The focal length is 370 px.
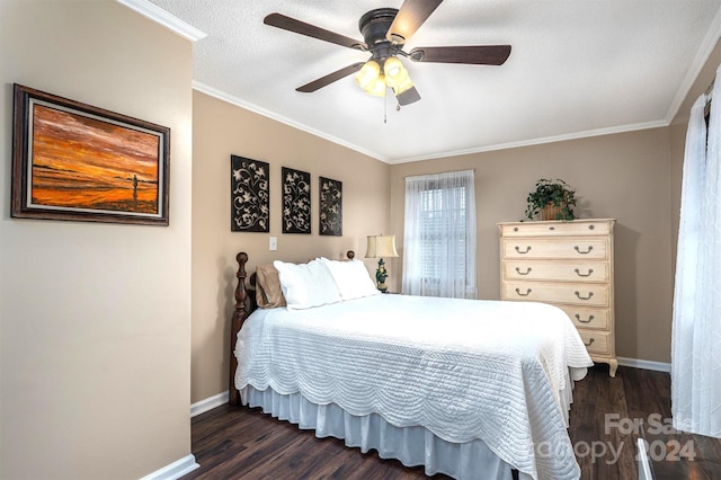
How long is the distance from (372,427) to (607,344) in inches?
102

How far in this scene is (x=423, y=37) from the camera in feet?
7.20

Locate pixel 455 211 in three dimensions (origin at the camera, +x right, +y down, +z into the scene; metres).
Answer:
(1.22, -0.37, 4.71)

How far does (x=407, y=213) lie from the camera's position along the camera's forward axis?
16.6ft

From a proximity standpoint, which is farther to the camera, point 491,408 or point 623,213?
point 623,213

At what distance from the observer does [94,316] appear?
1.65 metres

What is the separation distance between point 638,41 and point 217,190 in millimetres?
3002

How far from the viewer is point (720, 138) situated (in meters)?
1.90

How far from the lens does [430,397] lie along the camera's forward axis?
191cm

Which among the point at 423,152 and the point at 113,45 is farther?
the point at 423,152

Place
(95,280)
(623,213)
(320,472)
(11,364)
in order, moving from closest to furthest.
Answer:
(11,364), (95,280), (320,472), (623,213)

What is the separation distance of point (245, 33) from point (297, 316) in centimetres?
183

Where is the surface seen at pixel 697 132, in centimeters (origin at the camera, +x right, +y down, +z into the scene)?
(215, -68, 234)

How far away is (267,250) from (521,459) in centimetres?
248

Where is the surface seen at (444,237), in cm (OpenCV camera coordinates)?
(109, -4, 477)

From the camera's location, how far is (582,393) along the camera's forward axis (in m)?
3.03

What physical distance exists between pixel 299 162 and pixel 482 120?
1.86 metres

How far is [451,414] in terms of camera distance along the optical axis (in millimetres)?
1837

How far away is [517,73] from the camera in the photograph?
2.62 metres

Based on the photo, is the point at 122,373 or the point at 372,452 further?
the point at 372,452

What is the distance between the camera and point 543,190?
3.95 m

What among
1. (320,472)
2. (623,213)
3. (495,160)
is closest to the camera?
(320,472)

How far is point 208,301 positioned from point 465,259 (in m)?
3.07
